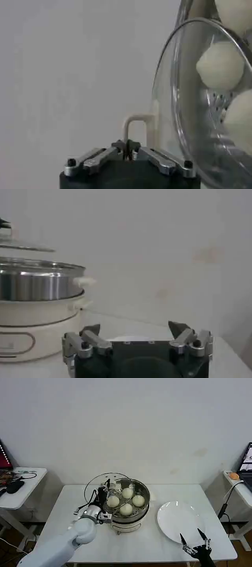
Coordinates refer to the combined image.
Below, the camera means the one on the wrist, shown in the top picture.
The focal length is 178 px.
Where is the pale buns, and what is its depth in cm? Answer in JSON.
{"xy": [220, 65], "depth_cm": 24.9}
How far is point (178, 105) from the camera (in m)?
0.328
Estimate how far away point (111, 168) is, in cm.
12.9
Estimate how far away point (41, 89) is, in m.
0.506
